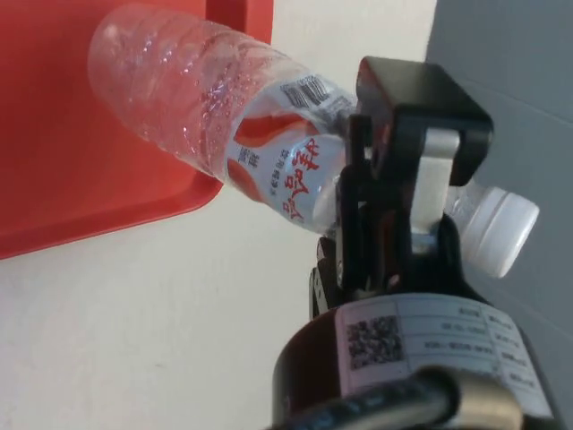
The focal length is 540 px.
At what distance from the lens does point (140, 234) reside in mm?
422

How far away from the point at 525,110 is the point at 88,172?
0.93 metres

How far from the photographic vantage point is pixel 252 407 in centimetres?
66.8

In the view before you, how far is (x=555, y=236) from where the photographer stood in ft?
3.68

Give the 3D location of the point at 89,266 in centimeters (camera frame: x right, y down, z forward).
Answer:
(-14.8, 3.1, 40.8)

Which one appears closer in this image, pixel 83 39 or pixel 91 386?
pixel 83 39

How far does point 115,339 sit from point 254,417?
0.28 meters

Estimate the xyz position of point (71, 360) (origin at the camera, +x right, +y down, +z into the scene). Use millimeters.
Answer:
(-176, 111, 446)

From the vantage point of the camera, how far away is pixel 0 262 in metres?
0.36

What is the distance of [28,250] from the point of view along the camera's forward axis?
0.35m

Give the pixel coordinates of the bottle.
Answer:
[225,116]

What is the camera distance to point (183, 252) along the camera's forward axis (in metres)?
0.46

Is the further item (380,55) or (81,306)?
(380,55)

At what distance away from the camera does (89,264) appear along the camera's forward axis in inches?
16.04

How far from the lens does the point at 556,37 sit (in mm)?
960

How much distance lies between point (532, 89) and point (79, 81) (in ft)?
3.02

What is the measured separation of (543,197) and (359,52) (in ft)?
2.57

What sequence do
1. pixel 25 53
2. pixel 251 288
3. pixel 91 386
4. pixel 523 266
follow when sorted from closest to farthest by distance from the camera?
1. pixel 25 53
2. pixel 91 386
3. pixel 251 288
4. pixel 523 266
